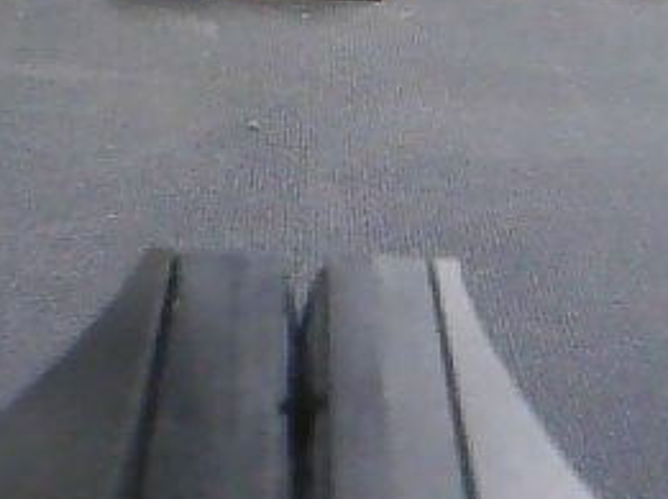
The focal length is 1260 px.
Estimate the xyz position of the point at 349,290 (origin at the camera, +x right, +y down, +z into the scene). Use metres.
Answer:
(0.001, 0.003, 0.107)

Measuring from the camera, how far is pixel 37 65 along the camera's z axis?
23.67 inches

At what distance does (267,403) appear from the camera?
9.4cm

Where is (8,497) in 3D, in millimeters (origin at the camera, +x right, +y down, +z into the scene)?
(-20, 15, 80)

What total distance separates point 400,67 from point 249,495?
0.577 meters

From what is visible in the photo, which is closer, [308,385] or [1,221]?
[308,385]

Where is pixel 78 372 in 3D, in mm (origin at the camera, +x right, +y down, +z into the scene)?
(-19, 9, 97)

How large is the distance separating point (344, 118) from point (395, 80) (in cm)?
6.5

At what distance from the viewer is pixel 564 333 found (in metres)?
0.430

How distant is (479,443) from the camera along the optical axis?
0.300 feet

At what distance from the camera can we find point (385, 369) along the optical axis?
98mm

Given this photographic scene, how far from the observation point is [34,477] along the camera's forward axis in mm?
82

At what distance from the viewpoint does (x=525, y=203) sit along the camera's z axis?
51.6 centimetres

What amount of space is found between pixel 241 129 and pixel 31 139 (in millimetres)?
92

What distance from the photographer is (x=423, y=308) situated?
10.6cm

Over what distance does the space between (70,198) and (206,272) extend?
37.7cm

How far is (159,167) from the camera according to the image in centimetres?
51.2

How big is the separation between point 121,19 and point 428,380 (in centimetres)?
60.6
